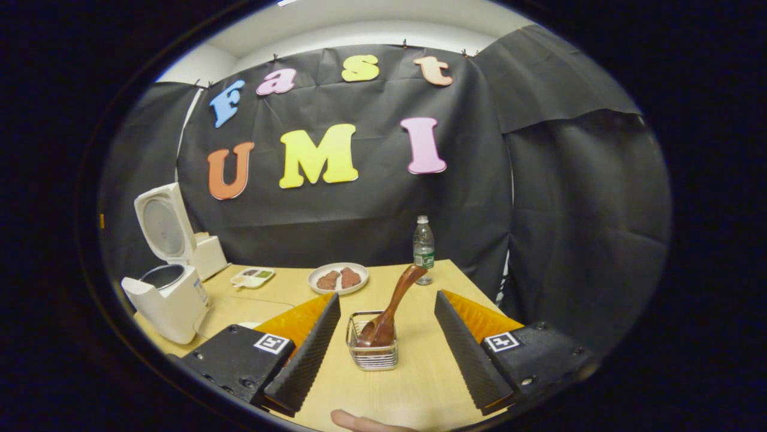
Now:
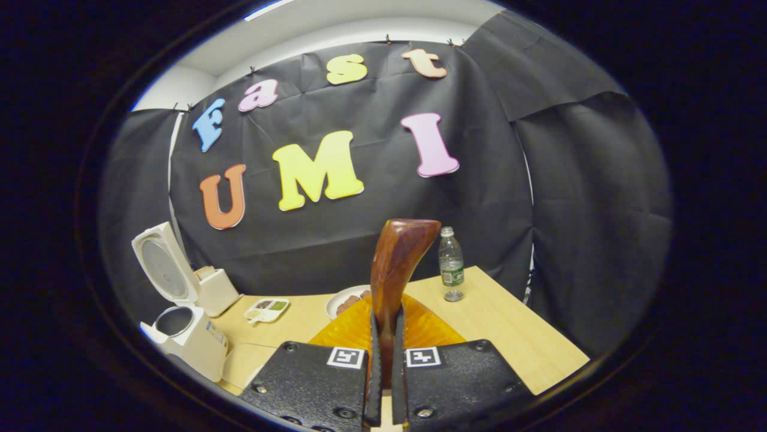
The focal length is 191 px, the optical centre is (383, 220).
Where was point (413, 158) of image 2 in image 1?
[406, 156]
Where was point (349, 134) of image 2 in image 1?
[352, 128]
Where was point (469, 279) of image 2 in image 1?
[440, 269]
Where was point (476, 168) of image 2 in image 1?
[462, 173]
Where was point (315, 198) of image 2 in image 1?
[313, 180]
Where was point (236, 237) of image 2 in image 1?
[234, 208]
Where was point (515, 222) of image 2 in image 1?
[493, 226]
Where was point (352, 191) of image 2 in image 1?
[347, 178]
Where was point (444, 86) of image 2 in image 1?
[447, 93]
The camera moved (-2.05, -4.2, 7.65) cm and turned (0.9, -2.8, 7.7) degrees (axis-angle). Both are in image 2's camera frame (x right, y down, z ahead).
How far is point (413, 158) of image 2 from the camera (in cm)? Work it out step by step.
In image 1: (406, 156)
Lens distortion: too large to triangulate
Depth by eye ≈ 67.2 cm
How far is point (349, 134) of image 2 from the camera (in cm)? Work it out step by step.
In image 1: (352, 128)
Lens distortion: too large to triangulate
Depth by eye ≈ 68.2 cm
